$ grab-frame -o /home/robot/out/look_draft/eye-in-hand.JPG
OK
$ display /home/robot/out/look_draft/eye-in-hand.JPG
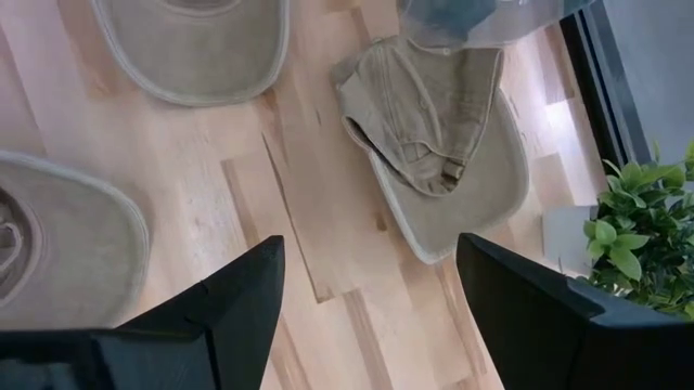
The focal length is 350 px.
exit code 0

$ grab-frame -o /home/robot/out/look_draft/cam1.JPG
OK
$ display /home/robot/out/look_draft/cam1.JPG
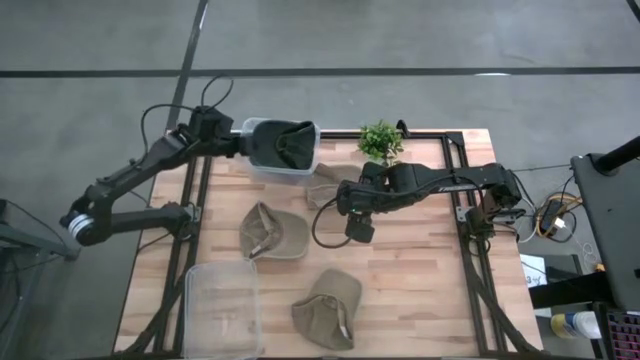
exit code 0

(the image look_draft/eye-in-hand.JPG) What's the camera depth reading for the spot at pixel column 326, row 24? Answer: In camera coordinates, the spot at pixel column 326, row 24 has a depth of 0.35 m.
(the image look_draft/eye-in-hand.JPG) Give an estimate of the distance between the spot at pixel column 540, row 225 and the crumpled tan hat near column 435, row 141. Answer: The real-world distance between the spot at pixel column 540, row 225 and the crumpled tan hat near column 435, row 141 is approximately 0.16 m.
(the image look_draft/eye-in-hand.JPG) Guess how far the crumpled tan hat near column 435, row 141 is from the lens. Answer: From the lens, the crumpled tan hat near column 435, row 141 is about 0.36 m away.
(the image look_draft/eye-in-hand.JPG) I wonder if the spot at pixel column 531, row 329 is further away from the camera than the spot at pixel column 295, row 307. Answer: No.
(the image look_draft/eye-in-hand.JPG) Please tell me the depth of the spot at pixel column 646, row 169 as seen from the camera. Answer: The camera is separated from the spot at pixel column 646, row 169 by 0.28 m.
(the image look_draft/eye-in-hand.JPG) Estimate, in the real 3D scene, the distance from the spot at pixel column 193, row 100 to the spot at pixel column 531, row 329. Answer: The actual distance between the spot at pixel column 193, row 100 and the spot at pixel column 531, row 329 is close to 0.32 m.
